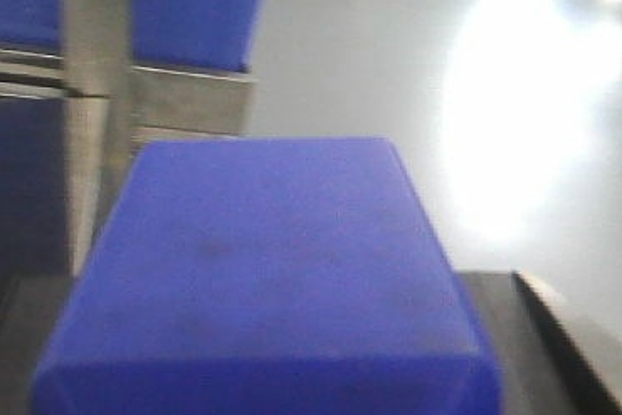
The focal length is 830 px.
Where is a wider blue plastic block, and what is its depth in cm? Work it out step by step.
Position in the image: (256, 367)
Edge pixels: (51, 336), (483, 336)
Span in the image = 483 - 51 = 432 px
Real span: about 4.0 cm
Distance = focal length * real span / span in the image = 830 * 4.0 / 432 = 7.7 cm
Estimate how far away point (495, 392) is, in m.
0.074
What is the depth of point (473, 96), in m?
2.673
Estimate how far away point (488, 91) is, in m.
2.719
